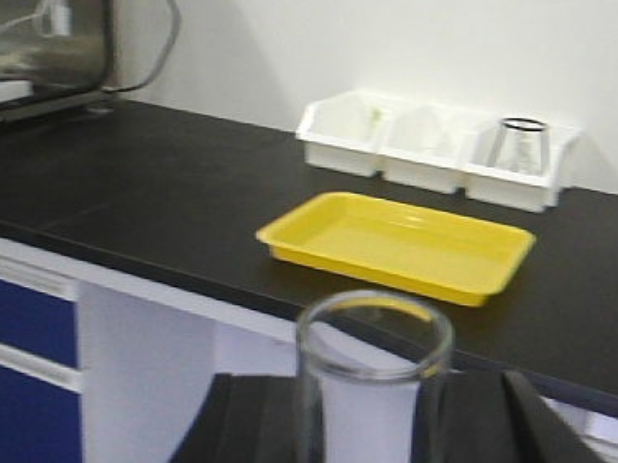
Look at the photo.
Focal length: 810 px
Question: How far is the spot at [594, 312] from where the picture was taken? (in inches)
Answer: 38.8 in.

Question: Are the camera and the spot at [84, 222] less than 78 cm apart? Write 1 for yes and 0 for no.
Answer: 0

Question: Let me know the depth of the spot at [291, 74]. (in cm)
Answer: 172.0 cm.

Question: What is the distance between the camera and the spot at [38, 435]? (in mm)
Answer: 1297 mm.

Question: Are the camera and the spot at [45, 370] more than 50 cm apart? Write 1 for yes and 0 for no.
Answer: 1

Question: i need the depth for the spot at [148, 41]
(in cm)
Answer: 186.4 cm.

